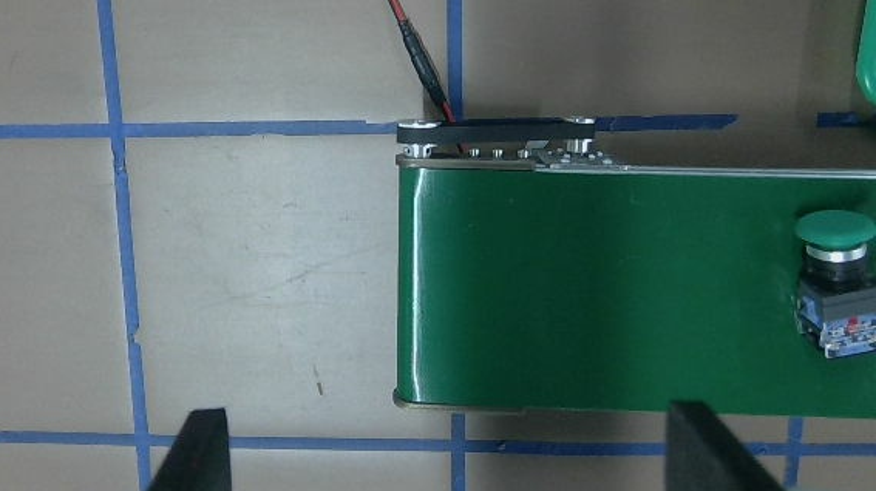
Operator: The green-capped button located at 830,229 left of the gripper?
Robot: Nope
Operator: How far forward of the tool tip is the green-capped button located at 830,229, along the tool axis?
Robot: 0.254 metres
